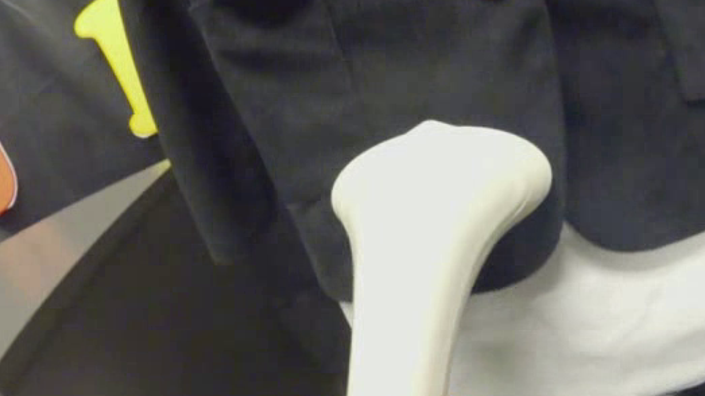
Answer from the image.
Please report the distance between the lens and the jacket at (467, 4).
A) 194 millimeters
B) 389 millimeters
A
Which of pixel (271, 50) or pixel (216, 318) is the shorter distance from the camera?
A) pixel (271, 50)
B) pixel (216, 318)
A
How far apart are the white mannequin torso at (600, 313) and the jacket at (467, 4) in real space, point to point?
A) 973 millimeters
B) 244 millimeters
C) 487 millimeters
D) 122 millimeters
B
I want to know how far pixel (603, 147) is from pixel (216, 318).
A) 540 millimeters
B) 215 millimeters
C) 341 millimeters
C
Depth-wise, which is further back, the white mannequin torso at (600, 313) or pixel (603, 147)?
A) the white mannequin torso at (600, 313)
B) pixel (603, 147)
A
